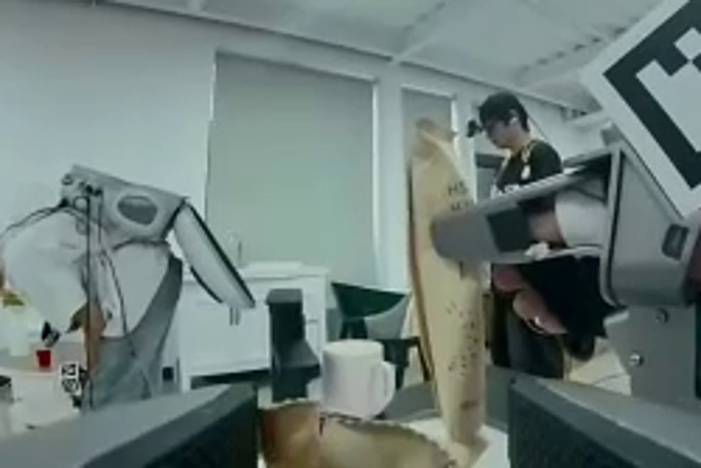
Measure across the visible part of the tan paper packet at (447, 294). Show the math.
True size ≈ 3.8 cm
Opposite edges: (417, 299), (483, 290)
Size in the image = √((483 − 417)² + (299 − 290)²) = 67 px
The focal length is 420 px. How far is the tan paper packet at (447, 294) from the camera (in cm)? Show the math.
Depth = focal length × true size ÷ size in the image = 420 × 3.8 ÷ 67 = 23.8 cm
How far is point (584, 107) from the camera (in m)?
4.972
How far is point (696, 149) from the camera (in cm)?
11.8
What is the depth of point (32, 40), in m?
2.294
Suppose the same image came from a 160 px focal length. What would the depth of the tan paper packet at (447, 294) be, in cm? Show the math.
Depth = focal length × true size ÷ size in the image = 160 × 3.8 ÷ 67 = 9.1 cm
